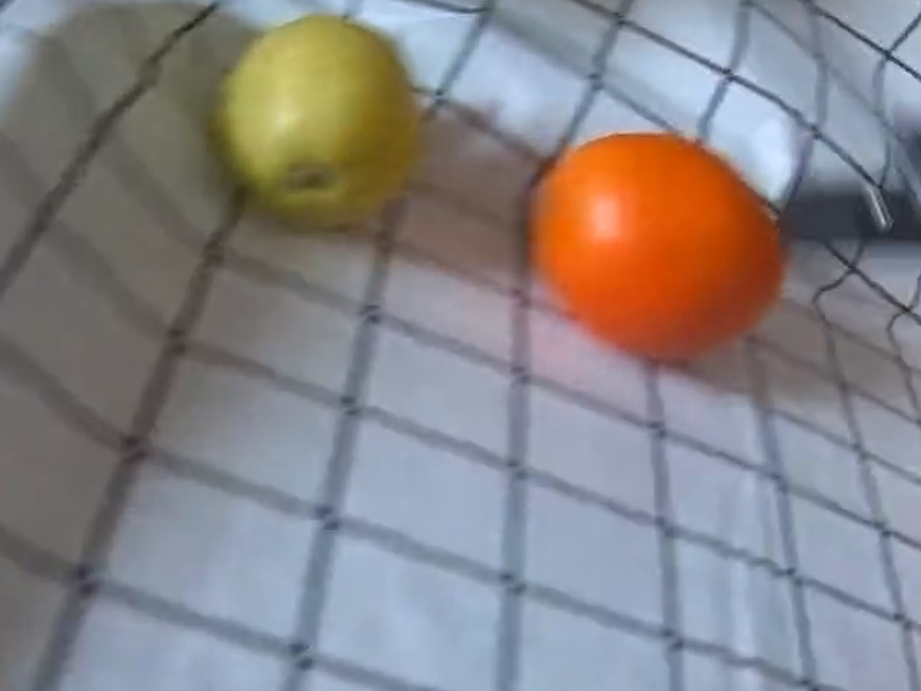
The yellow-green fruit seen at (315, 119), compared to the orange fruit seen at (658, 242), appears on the left side in the image.
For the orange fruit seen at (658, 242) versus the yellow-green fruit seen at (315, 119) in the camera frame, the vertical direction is down.
